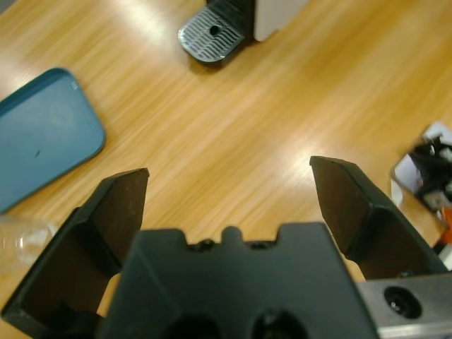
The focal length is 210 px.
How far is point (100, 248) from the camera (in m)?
0.080
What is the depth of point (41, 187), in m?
0.306
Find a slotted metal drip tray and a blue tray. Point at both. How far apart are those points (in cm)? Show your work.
Slotted metal drip tray: pixel (207, 37), depth ≈ 31.2 cm
Blue tray: pixel (51, 127), depth ≈ 32.5 cm
Difference in the image plane ≈ 28.0 cm
Depth difference = 32.5 - 31.2 = 1.3 cm
Straight-line distance = sqrt(difference in the image plane^2 + depth difference^2) = sqrt(28.0^2 + 1.3^2) = 28.0 cm
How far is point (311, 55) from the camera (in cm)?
33.0
